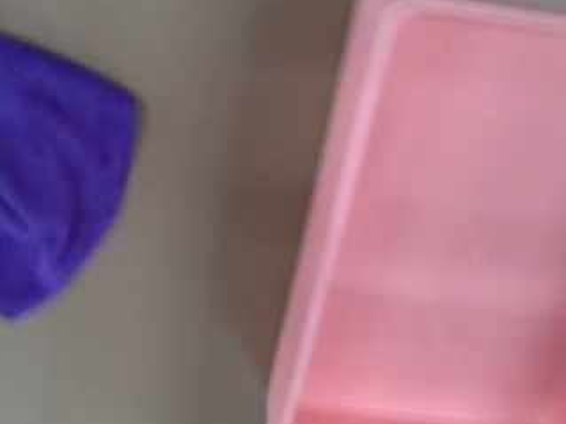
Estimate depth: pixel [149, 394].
49.7 centimetres.
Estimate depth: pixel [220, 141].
41.0 centimetres.
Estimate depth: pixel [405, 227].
44.3 centimetres.
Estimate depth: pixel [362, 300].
46.7 centimetres.
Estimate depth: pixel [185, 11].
37.4 centimetres.
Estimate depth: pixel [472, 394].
51.5 centimetres.
